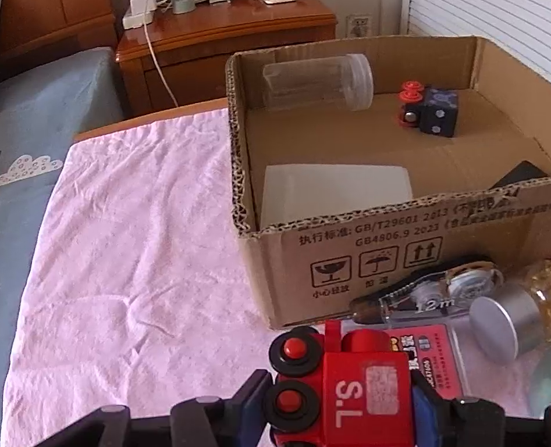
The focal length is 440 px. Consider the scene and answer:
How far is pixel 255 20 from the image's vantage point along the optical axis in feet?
2.80

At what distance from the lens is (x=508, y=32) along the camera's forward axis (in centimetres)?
76.3

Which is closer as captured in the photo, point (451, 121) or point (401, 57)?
point (451, 121)

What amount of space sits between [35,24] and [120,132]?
0.75 m

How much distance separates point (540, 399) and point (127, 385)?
22.1 centimetres

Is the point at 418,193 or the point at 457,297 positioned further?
the point at 418,193

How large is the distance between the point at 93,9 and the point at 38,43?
0.525 ft

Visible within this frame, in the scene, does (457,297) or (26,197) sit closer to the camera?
(457,297)

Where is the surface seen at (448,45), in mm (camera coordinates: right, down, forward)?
(164, -182, 382)

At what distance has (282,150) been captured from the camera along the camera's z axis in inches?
13.55

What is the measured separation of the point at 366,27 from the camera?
4.226ft

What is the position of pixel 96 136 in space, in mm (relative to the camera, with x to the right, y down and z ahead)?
(-192, -96, 431)

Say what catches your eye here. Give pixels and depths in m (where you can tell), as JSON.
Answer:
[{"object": "white block", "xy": [337, 194], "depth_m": 0.233}, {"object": "clear jar", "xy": [318, 81]}, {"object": "pink cloth", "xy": [129, 282], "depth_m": 0.277}, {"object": "wooden nightstand", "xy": [227, 38], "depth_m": 0.849}, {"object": "cardboard box", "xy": [460, 247], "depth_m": 0.211}, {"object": "capsule bottle", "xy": [542, 303], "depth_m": 0.184}]

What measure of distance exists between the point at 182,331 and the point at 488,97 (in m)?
0.36

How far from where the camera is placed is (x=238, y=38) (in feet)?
2.80

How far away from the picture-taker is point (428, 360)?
202 millimetres

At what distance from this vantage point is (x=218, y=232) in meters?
0.30

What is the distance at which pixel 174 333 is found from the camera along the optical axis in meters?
0.24
